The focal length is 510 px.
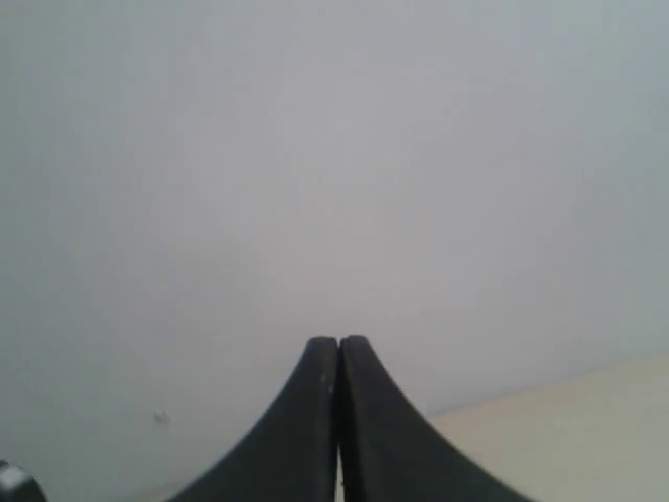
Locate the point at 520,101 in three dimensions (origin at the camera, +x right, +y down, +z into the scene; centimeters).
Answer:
(21.9, -15.2, 60.7)

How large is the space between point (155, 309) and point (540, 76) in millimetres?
563

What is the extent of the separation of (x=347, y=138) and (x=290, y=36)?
134 mm

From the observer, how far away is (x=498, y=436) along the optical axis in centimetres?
65.3

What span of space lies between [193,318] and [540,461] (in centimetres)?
45.8

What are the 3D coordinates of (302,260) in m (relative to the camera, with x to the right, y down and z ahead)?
(-0.039, 0.038, 0.668)

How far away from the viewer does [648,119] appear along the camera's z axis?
23.85 inches

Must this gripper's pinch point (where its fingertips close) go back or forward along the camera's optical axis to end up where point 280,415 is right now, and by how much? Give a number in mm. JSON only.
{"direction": "back", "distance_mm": 37}

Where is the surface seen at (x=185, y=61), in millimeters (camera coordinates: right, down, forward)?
(-173, -201, 610)

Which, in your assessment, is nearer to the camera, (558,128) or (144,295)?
(558,128)

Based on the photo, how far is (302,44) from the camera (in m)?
0.60

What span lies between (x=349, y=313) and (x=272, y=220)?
0.529 ft

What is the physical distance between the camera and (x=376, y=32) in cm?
59.4

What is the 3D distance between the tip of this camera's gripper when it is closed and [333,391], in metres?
0.03

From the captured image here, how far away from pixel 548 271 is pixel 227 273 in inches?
16.25

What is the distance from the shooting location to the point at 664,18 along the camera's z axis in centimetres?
57.8

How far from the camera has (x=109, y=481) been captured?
776mm

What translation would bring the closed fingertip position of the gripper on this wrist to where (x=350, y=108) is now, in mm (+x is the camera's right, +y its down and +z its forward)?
(20, -181, 496)

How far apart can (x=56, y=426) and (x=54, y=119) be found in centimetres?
43.8

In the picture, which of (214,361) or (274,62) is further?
(214,361)

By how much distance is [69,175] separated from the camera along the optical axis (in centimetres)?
65.1

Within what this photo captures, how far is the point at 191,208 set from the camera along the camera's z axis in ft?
2.15

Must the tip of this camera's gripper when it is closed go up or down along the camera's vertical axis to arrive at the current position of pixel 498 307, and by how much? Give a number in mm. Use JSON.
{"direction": "down", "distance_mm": 66}

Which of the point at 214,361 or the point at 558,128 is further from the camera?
the point at 214,361

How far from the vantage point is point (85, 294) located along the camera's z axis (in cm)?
69.4
